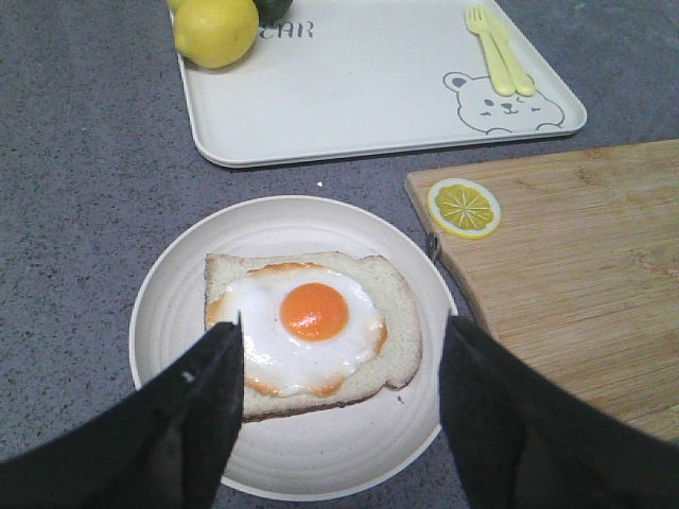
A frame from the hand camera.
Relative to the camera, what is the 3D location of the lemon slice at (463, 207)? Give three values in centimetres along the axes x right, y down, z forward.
9.4, -1.8, 39.8
